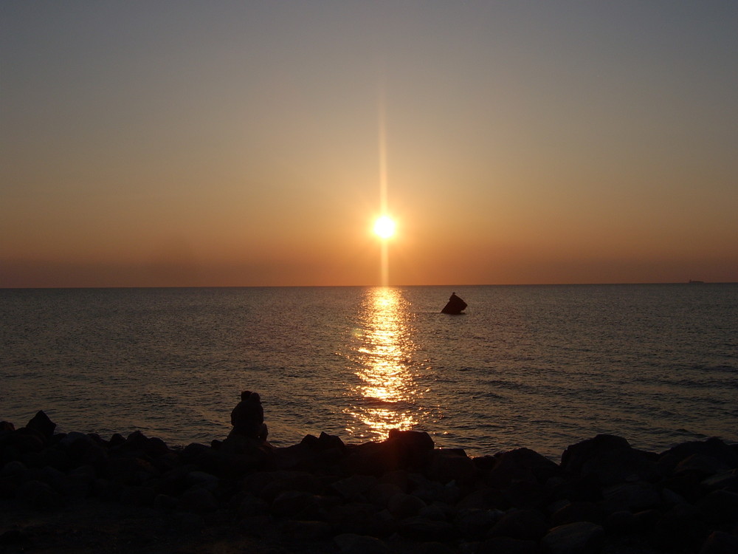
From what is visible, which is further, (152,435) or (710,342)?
(710,342)

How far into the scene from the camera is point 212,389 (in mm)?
32344

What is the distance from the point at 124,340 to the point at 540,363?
41.9m

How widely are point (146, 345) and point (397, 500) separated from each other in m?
51.4

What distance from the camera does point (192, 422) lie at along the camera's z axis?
24.4 meters

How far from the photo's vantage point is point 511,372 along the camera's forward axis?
3916 centimetres

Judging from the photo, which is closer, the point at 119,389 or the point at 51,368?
the point at 119,389

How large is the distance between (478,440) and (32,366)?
1300 inches

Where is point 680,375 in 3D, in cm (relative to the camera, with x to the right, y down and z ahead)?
(1823, 576, 3659)

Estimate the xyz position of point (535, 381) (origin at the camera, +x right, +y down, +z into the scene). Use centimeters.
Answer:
(936, 587, 3522)

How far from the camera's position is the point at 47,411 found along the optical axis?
26703 millimetres

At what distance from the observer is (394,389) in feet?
112

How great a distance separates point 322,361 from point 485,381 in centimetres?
1451

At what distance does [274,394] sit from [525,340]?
36.5 metres

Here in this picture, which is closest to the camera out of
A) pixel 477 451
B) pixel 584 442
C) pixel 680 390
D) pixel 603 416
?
pixel 584 442

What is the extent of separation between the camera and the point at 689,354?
153 ft

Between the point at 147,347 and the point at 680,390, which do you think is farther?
the point at 147,347

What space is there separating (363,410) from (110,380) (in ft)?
55.9

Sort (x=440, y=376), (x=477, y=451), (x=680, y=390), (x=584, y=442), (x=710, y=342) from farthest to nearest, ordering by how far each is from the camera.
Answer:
(x=710, y=342) > (x=440, y=376) > (x=680, y=390) > (x=477, y=451) > (x=584, y=442)

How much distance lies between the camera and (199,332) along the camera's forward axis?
3024 inches

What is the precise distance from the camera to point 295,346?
5728 cm

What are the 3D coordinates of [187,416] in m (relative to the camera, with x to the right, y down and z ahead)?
(-7.35, 5.65, 25.30)

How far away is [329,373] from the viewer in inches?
1556
